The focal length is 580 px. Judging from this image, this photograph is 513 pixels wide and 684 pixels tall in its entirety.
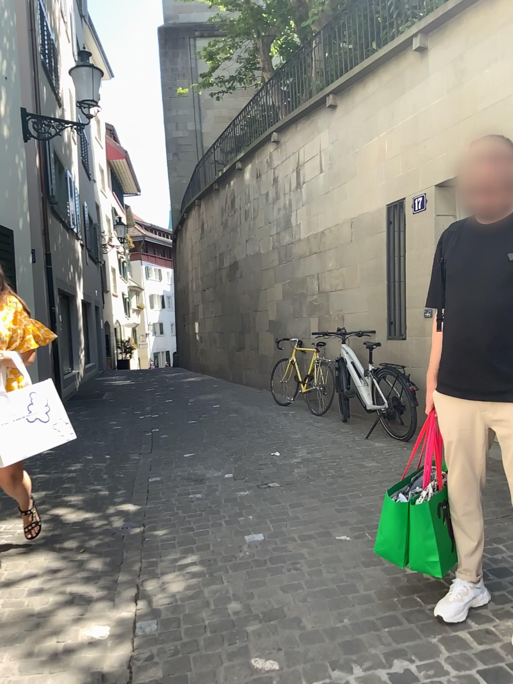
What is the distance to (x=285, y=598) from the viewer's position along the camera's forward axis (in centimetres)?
259

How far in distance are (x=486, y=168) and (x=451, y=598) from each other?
5.33ft

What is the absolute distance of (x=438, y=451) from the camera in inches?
94.7

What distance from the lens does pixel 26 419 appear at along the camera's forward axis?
297 cm

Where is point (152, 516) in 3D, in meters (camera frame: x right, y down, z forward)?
(-0.71, 1.18, 3.87)

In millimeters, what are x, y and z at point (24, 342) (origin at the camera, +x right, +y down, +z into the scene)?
(-1266, 11, 3119)

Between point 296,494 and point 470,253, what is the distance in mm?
2472

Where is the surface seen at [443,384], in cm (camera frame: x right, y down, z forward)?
(72, 17, 223)

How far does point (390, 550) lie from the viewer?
7.82 ft

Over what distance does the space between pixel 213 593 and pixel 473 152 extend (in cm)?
219

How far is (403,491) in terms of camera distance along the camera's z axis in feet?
7.92

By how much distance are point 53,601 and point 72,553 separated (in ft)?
1.95

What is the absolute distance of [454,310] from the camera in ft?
6.98

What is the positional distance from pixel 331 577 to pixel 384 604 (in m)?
0.35

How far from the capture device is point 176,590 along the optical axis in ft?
9.06

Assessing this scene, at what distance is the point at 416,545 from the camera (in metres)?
2.32

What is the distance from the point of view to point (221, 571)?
9.61 ft
